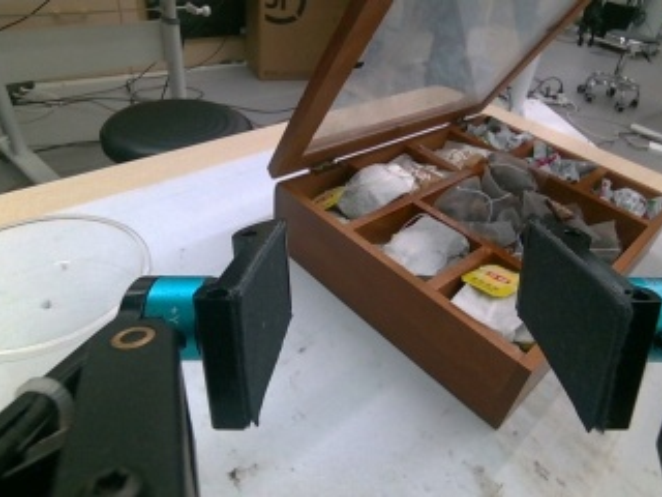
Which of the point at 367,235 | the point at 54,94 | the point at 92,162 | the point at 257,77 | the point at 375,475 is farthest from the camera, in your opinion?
the point at 257,77

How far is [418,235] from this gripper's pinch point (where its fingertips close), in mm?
160

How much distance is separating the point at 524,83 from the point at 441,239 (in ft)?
7.483

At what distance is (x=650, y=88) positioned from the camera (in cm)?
311.5

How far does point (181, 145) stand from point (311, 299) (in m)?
0.722

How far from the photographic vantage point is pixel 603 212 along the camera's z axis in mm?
322

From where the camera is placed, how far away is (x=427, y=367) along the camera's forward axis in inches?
9.81

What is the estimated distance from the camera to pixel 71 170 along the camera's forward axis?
161.2 centimetres

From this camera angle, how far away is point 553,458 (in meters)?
0.217

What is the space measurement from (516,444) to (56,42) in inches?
69.66

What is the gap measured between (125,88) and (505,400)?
2.440m

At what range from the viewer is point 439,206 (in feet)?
1.022

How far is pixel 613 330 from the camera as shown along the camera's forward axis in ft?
0.232

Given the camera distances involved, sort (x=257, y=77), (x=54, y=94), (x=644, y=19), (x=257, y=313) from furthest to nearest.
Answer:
(x=644, y=19)
(x=257, y=77)
(x=54, y=94)
(x=257, y=313)

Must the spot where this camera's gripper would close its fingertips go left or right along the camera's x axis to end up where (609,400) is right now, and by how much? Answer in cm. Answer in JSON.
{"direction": "right", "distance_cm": 2.9}

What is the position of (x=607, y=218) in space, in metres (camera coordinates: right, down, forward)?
(0.208, -0.023, 0.321)

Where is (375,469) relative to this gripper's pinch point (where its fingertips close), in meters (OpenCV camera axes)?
(0.002, 0.101, 0.098)

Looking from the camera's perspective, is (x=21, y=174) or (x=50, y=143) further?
(x=50, y=143)

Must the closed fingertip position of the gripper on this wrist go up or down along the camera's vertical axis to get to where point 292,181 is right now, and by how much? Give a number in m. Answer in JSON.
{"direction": "up", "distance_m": 0.048}

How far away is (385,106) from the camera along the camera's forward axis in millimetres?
310

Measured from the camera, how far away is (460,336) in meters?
0.220

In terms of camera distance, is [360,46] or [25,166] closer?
[360,46]

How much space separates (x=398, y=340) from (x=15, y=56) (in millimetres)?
1673

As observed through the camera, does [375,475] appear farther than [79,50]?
No

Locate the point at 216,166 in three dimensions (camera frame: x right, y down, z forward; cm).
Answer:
(-10.3, -7.4, 41.6)

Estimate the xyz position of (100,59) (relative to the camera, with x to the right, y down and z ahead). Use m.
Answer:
(-0.796, -0.657, 1.617)

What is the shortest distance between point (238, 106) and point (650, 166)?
6.850 feet
